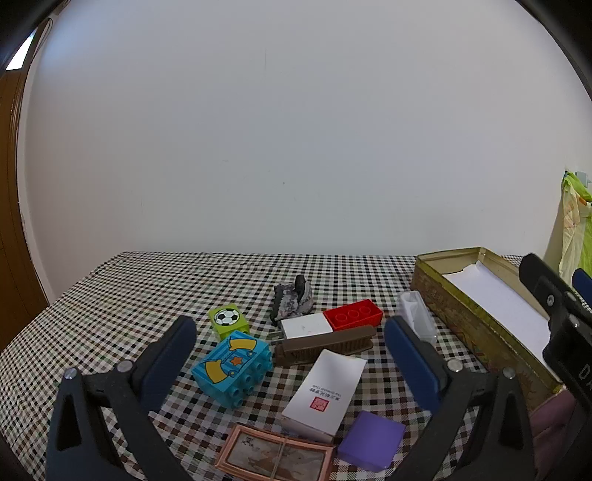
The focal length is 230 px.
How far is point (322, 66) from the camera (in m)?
0.307
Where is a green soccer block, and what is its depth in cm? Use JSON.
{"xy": [226, 321], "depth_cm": 22.1}
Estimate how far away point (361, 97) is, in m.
0.327
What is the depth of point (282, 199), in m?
0.429
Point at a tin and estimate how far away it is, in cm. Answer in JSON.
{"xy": [429, 285], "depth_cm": 25.8}
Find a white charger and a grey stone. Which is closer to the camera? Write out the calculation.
White charger: pixel (305, 326), depth ≈ 22.3 cm
Grey stone: pixel (294, 300), depth ≈ 25.9 cm
Compare the depths: 22.3 < 25.9
Closer: white charger
